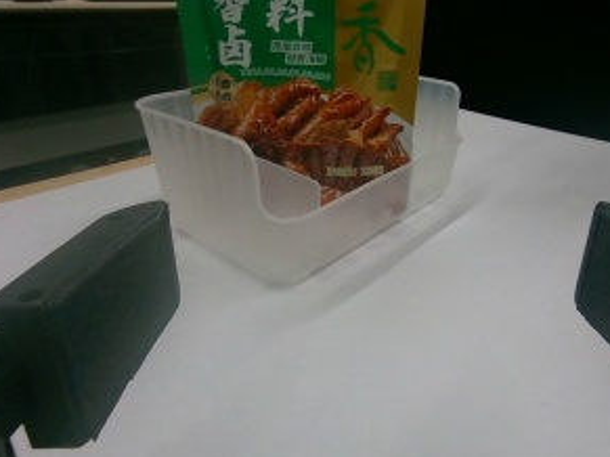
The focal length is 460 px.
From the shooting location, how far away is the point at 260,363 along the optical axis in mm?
225

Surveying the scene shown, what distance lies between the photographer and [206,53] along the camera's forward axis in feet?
1.00

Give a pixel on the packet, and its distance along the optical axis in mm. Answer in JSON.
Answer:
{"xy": [309, 120], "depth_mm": 306}

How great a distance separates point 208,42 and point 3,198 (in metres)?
0.26

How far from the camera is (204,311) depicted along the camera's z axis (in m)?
0.26

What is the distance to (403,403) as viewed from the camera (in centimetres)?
20.1

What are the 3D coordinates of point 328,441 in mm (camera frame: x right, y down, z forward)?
(10, 88, 185)

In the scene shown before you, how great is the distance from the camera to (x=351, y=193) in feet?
0.92

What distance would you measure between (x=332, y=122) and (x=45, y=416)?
0.26 metres

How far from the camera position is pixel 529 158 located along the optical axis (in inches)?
19.85

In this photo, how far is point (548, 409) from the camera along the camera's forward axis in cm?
19.6

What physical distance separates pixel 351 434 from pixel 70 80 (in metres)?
1.89

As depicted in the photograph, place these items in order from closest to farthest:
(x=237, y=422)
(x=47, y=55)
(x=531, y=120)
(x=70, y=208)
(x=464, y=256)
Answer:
(x=237, y=422) < (x=464, y=256) < (x=70, y=208) < (x=531, y=120) < (x=47, y=55)

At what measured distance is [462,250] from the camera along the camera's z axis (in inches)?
12.62

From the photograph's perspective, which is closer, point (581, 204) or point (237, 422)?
point (237, 422)

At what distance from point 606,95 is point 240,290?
593 millimetres

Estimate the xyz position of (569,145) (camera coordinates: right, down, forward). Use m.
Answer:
(0.339, -0.106, 0.552)

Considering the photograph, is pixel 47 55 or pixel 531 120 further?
pixel 47 55
